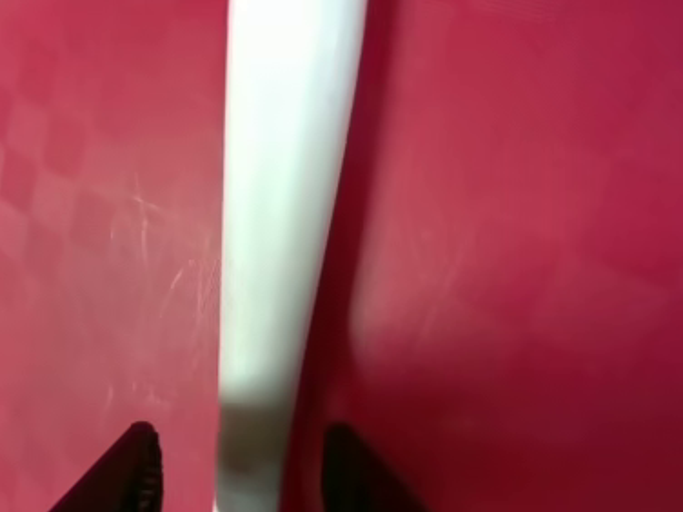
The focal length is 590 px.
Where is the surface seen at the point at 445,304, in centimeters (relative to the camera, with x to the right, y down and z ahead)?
(1.5, 0.7, 9.0)

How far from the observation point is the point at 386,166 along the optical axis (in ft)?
0.30

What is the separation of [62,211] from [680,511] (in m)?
0.12

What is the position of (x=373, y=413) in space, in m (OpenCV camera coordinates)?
(0.005, 0.025, 0.097)

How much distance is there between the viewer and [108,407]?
123 millimetres

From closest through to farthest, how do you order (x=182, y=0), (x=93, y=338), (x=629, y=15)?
(x=629, y=15)
(x=182, y=0)
(x=93, y=338)

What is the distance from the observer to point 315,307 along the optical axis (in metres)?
0.10

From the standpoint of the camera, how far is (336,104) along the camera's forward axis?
82 millimetres

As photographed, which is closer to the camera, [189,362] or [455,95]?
[455,95]

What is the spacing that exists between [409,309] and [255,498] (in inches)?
1.54

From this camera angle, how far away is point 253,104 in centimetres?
8.2

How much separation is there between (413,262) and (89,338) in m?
0.07

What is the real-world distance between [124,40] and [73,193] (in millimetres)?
34

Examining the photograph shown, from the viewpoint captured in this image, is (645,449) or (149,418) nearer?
(645,449)

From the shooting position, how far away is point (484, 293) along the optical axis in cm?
8.8

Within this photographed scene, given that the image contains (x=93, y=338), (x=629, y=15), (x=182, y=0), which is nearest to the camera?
(x=629, y=15)

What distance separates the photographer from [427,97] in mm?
87

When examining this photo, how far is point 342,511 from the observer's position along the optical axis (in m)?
0.08

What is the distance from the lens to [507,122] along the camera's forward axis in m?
0.08

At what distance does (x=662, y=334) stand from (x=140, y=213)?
3.40 inches

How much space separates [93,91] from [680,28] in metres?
0.10

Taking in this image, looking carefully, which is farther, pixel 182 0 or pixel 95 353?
pixel 95 353

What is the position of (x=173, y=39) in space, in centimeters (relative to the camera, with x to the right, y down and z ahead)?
(-3.1, -4.0, 10.3)
